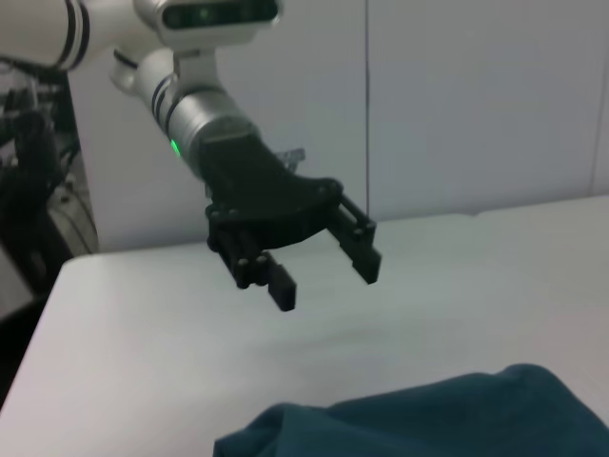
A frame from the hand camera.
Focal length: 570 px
1. please estimate depth for pixel (x=559, y=233)
~0.797 m
2. How far off is pixel (x=186, y=128) from whoever took this picture?
~0.422 m
3. Given pixel (x=446, y=96) and pixel (x=445, y=354), return the one closer to the camera.
pixel (x=445, y=354)
4. From this vantage point, how far off is pixel (x=402, y=240)?
~0.801 m
5. How far does the camera sit from pixel (x=520, y=161)?
~0.911 m
6. distance from camera to pixel (x=334, y=119)?
~0.820 m
